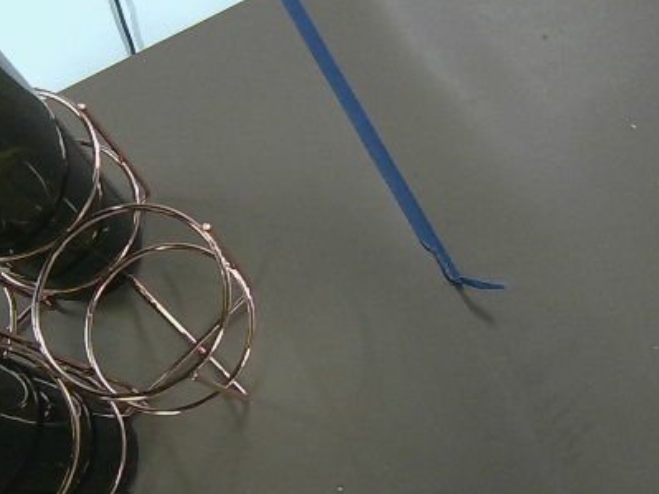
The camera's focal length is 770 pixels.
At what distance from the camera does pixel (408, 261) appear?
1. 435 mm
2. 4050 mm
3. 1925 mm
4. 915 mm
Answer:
1. 435 mm
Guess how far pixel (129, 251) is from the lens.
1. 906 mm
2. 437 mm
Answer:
2. 437 mm
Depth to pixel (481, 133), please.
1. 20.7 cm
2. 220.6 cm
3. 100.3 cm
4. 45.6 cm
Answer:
4. 45.6 cm
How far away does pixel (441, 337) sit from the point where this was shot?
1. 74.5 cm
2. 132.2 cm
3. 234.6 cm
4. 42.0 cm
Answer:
4. 42.0 cm
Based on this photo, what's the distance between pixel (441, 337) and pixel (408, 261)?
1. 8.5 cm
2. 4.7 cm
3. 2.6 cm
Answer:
2. 4.7 cm
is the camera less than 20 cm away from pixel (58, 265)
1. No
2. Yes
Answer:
1. No
